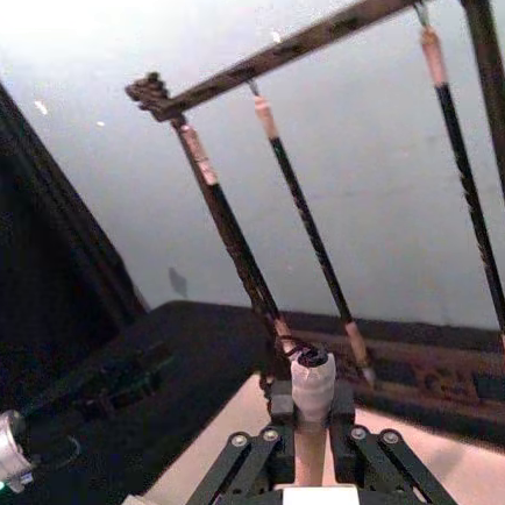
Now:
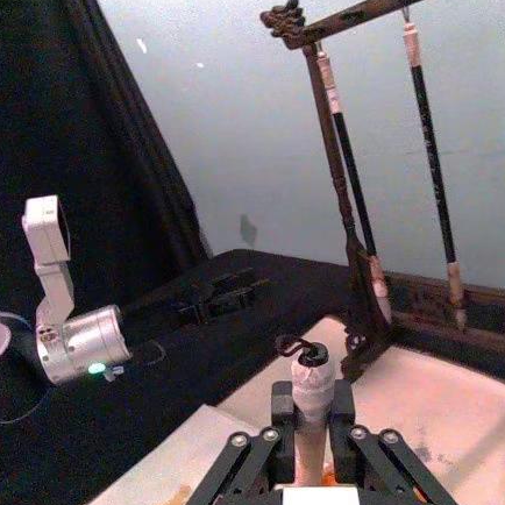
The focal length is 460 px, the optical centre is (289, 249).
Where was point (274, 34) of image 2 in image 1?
[141, 107]
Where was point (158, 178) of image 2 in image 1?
[80, 239]
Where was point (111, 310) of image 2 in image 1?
[5, 418]
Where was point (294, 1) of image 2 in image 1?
[154, 75]
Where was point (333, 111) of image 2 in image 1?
[209, 183]
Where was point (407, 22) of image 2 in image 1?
[257, 96]
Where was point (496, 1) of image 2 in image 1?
[362, 51]
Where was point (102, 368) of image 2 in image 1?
[1, 485]
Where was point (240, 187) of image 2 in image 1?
[162, 241]
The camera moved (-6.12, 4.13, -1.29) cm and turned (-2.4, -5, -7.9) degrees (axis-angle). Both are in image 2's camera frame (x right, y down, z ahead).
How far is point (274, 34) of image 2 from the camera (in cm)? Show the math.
Same point in image 1: (141, 107)
Lens distortion: small
Corrected for the turn = (141, 107) rotated by (2.4, 5, 7.9) degrees = (204, 73)
Parallax in x = 204 - 274 = -70 px
Pixels from centre = 204 - 289 = -85 px
Depth = (focal length * move right - pixels from centre * move ahead) / parallax = (460 * (-6.12) - (-85) * (-1.29)) / (-70) = (-2815.2 - 109.65) / (-70) = -2924.85 / (-70) = 41.8 cm
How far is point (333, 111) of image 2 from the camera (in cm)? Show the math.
Same point in image 1: (209, 183)
Lens distortion: small
Corrected for the turn = (209, 183) rotated by (2.4, 5, 7.9) degrees = (260, 156)
Parallax in x = 260 - 333 = -73 px
Pixels from centre = 260 - 289 = -29 px
Depth = (focal length * move right - pixels from centre * move ahead) / parallax = (460 * (-6.12) - (-29) * (-1.29)) / (-73) = (-2815.2 - 37.41) / (-73) = -2852.61 / (-73) = 39.1 cm
